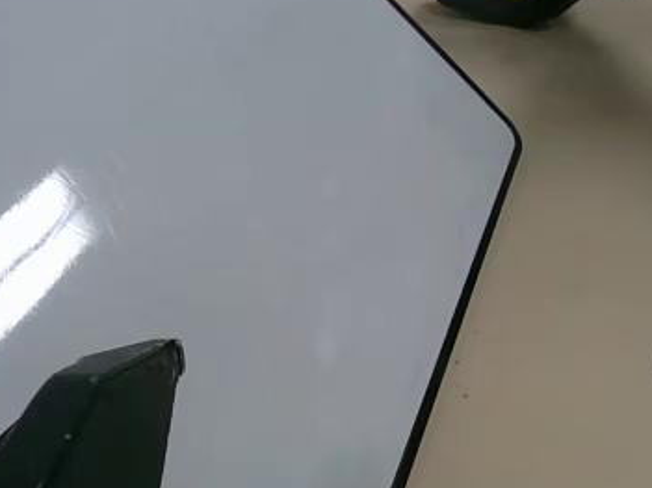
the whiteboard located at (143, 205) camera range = 211 mm
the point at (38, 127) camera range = 202 mm
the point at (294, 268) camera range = 233 mm
